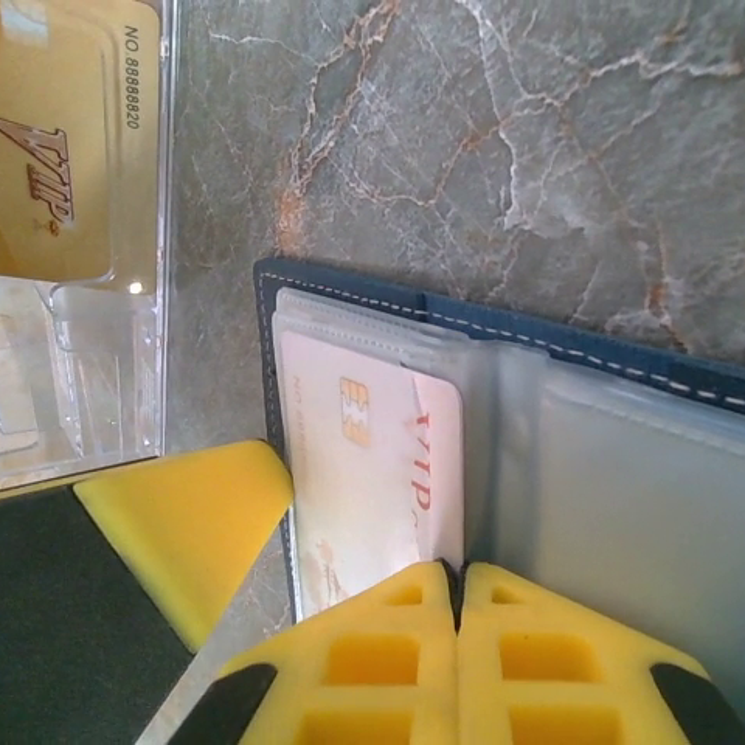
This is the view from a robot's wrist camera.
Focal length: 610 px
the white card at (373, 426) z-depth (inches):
4.1
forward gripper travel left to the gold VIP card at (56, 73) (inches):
3.6
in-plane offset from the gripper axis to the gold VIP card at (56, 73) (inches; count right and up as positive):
-3.8, 2.9
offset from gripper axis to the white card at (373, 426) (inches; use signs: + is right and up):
-0.6, 0.7
